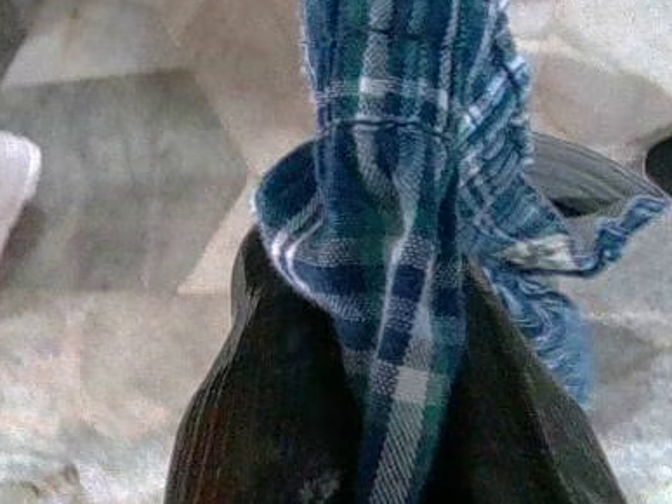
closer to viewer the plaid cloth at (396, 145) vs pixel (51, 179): the plaid cloth at (396, 145)
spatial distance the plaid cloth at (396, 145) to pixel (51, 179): 0.973m
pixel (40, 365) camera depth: 0.908m
